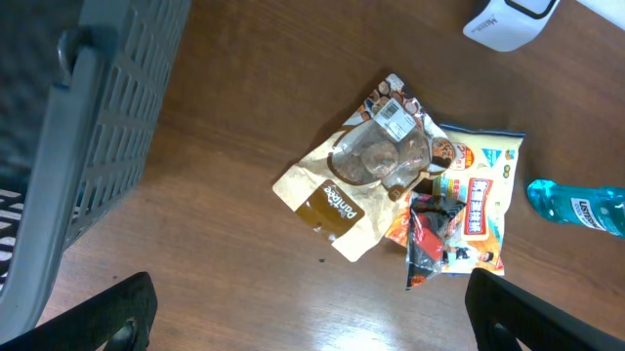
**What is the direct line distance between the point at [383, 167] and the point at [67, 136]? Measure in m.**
0.353

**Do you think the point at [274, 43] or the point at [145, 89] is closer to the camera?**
point at [145, 89]

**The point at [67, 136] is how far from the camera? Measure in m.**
0.140

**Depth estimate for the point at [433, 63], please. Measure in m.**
0.464

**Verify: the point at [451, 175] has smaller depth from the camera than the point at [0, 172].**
No.

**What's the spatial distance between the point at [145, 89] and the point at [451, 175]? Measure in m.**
0.394

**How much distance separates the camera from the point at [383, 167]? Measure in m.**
0.428

